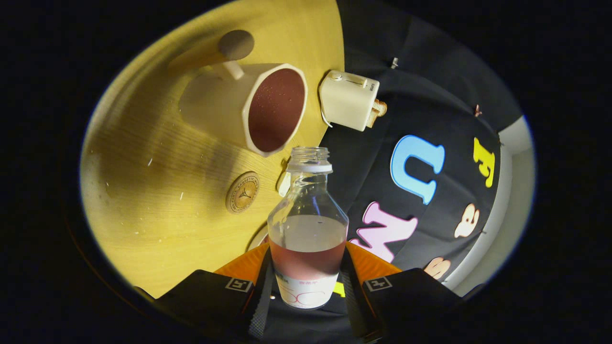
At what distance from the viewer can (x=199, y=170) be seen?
0.464 ft

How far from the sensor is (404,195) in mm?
615

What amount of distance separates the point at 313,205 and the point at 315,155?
0.120 ft

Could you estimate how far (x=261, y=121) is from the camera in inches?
4.49

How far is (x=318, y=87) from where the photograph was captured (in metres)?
0.368

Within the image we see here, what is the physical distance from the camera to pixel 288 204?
0.339 feet

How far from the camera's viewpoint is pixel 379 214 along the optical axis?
2.059ft

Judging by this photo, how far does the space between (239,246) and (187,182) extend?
21.7cm

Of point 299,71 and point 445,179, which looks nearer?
point 299,71

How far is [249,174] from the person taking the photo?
233 mm

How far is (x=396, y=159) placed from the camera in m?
0.631

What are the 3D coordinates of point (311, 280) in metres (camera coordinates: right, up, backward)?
(0.001, -0.092, -0.097)

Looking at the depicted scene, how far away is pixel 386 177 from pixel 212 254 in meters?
0.680

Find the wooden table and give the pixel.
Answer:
[158, 210]

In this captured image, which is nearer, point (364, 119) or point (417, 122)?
point (364, 119)

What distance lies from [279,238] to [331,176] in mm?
588

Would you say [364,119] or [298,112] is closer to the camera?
[298,112]

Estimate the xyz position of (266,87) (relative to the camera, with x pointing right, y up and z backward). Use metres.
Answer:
(-0.036, 0.084, -0.104)
